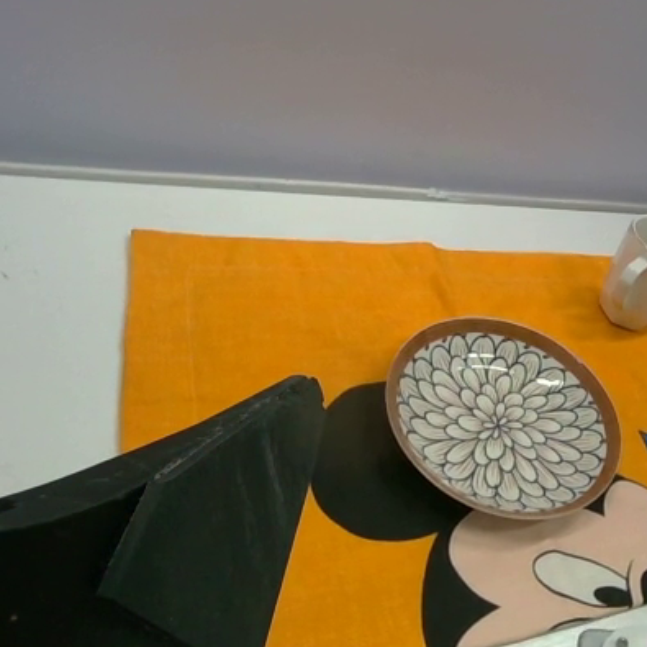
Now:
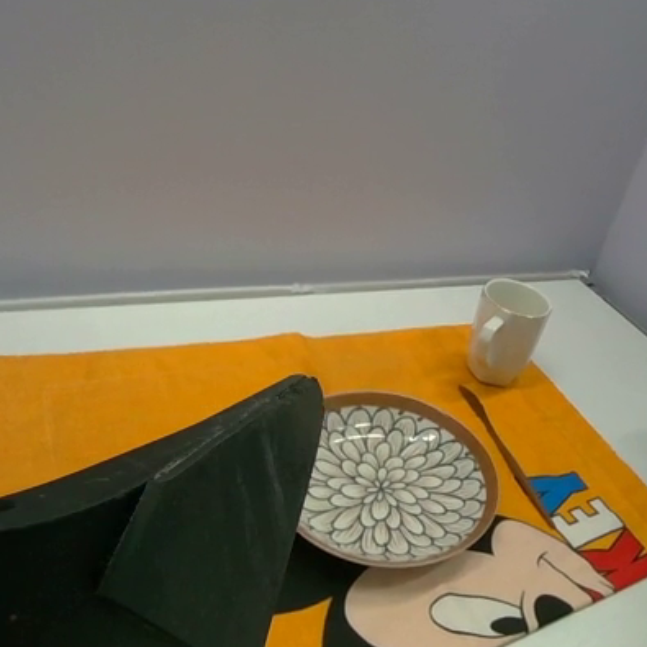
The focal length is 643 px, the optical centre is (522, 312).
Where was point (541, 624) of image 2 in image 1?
[645, 601]
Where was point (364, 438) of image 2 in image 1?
[486, 368]
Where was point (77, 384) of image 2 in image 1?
[217, 268]
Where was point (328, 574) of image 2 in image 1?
[436, 508]
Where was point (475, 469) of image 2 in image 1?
[598, 421]
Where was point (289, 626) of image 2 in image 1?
[392, 555]
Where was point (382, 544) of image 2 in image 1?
[493, 486]
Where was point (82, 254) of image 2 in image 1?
[231, 135]
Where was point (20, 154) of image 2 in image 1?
[181, 25]
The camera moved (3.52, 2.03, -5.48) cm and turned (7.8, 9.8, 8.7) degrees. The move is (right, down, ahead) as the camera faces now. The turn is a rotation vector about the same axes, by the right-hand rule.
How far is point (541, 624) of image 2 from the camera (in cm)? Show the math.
Same point in image 1: (645, 601)
Lens distortion: small
Without the rotation = (645, 601) rotated by (-7.8, -9.8, -8.7) degrees = (589, 689)
Parallax in y = 689 - 624 = 65 px
Pixels from centre = 689 - 312 = 377 px
Depth = (focal length * move down - pixels from centre * move ahead) / parallax = (643 * 2.03 - 377 * (-5.48)) / 65 = (1305.29 - (-2065.96)) / 65 = 3371.25 / 65 = 51.9 cm
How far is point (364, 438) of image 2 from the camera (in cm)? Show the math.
Same point in image 1: (486, 368)
Lens distortion: small
Without the rotation = (486, 368) rotated by (-7.8, -9.8, -8.7) degrees = (388, 474)
Parallax in y = 474 - 438 = 36 px
Pixels from centre = 474 - 312 = 162 px
Depth = (focal length * move down - pixels from centre * move ahead) / parallax = (643 * 2.03 - 162 * (-5.48)) / 36 = (1305.29 - (-887.76)) / 36 = 2193.05 / 36 = 60.9 cm
